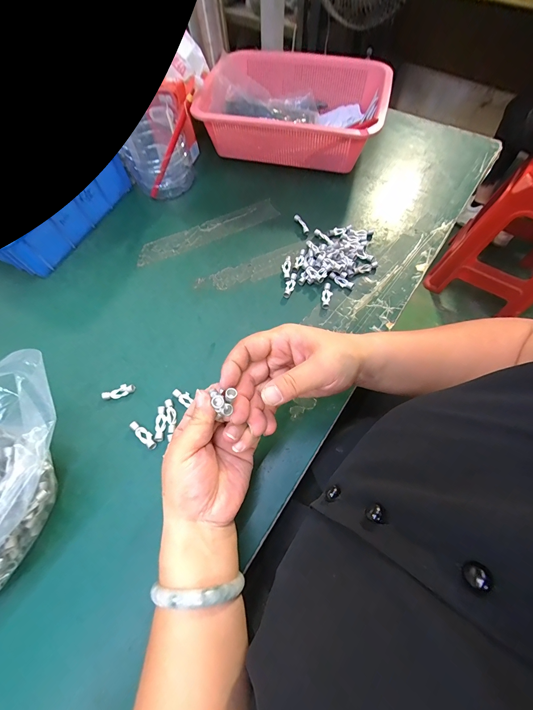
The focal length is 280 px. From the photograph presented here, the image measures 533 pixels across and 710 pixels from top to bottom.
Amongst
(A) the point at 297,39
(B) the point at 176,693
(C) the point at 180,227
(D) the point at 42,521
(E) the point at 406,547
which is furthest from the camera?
(A) the point at 297,39

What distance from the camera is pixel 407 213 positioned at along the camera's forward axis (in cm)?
44.1

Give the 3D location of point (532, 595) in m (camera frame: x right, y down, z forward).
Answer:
(0.103, 0.094, 0.110)

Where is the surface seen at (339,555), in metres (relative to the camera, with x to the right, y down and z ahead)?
(0.042, 0.115, 0.162)

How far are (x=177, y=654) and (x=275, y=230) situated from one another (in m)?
0.467

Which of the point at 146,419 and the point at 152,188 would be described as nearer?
the point at 146,419

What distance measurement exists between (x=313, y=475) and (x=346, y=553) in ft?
0.456

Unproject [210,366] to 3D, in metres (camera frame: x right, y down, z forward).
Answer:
(-0.069, 0.014, 0.346)

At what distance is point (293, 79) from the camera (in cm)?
51.5

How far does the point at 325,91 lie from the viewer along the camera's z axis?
1.694 feet

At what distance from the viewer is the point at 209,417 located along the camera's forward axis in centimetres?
22.8

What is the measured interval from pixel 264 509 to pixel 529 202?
1203 mm

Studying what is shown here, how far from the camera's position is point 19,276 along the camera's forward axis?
414 millimetres

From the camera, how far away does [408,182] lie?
467 mm

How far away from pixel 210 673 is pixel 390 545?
0.487ft

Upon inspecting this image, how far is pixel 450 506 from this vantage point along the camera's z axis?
0.146 m

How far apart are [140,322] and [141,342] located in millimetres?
30

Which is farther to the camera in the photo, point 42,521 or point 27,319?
point 27,319

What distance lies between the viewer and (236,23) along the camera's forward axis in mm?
1346

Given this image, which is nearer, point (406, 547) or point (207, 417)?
point (406, 547)

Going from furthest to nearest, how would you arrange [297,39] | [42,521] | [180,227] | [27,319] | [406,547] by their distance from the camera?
[297,39], [180,227], [27,319], [42,521], [406,547]

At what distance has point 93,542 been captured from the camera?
0.272 metres

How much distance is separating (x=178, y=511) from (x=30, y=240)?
0.397m
